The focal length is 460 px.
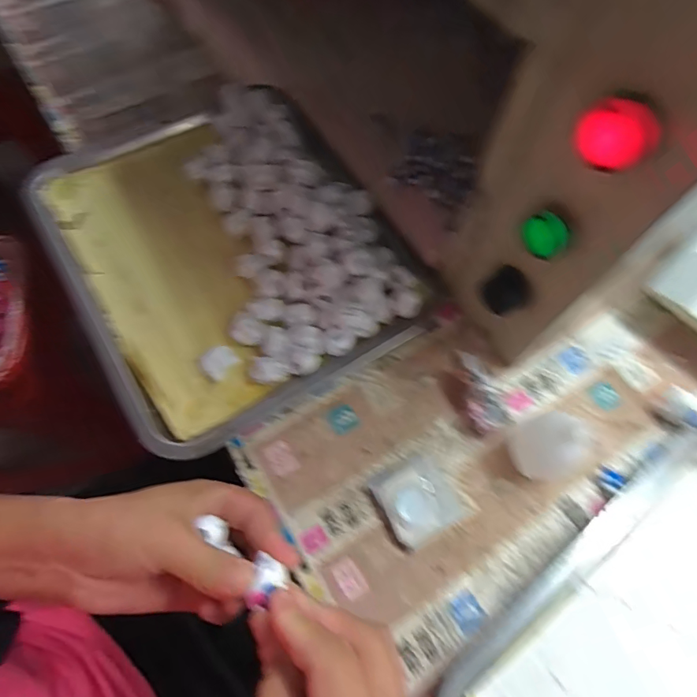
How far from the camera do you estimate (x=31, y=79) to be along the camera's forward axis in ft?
1.650

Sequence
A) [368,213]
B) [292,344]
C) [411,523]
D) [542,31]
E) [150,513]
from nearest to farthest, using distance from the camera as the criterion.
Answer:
[542,31]
[150,513]
[411,523]
[292,344]
[368,213]

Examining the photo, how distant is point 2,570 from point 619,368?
45.2 cm

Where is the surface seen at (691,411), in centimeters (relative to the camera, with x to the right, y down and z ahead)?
(26.4, 4.9, 35.4)

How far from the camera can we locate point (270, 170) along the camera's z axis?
423 mm

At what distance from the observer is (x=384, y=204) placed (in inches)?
17.84

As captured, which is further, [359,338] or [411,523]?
[359,338]

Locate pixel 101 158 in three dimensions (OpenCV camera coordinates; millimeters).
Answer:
(-245, -188, 456)

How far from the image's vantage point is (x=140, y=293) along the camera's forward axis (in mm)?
400

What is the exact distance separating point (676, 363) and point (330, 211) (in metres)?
0.319

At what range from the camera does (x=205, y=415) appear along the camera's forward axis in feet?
1.155

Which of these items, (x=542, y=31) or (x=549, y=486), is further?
(x=549, y=486)

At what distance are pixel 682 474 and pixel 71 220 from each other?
21.59 inches

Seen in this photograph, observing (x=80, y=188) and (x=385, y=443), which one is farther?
(x=80, y=188)

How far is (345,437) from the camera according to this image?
0.353 meters

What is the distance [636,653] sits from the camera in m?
0.309

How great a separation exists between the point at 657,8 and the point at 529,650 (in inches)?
13.67

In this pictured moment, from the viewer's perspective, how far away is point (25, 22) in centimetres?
55.2

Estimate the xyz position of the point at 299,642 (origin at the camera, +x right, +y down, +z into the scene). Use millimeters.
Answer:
(-21, 125, 196)

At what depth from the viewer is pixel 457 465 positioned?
13.63 inches

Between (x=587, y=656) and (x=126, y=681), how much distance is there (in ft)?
1.097

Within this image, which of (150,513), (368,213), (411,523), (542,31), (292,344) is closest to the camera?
(542,31)

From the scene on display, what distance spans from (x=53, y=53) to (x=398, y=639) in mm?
677
